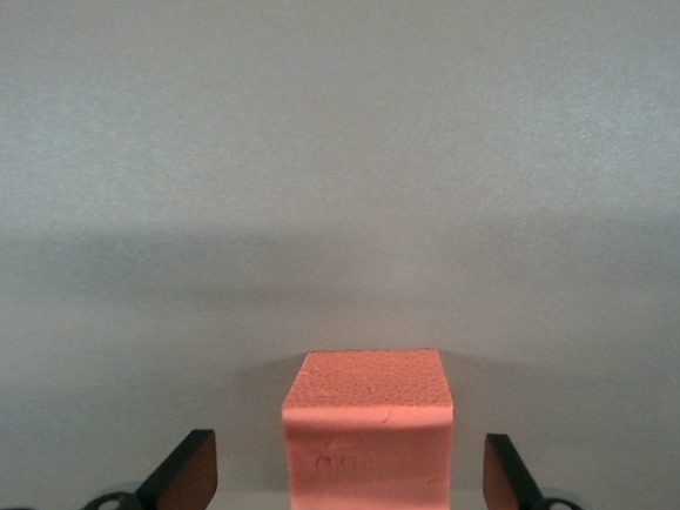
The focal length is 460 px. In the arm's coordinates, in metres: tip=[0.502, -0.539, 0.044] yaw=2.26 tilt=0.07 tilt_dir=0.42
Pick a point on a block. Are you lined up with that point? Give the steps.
Block: at (367, 414)
Where the gripper would land: (350, 459)
Error right in the image: about 0.007 m
Error up in the image: about 0.021 m
Image right, in the arm's axes = (cos(yaw), sin(yaw)) = (cos(2.26), sin(2.26)) = (-0.636, 0.772)
Image up, in the arm's axes = (-sin(yaw), cos(yaw)) = (-0.772, -0.636)
Move = error right * image right + error up * image up = 0.007 * (-0.636, 0.772) + 0.021 * (-0.772, -0.636) = (-0.021, -0.008) m
Goal = tip + move = (0.502, -0.539) + (-0.021, -0.008) = (0.481, -0.547) m
Distance to move = sqrt((-0.021)^2 + (-0.008)^2) = 0.022 m
Lined up (within 0.02 m)? 0.022 >= 0.02, so no
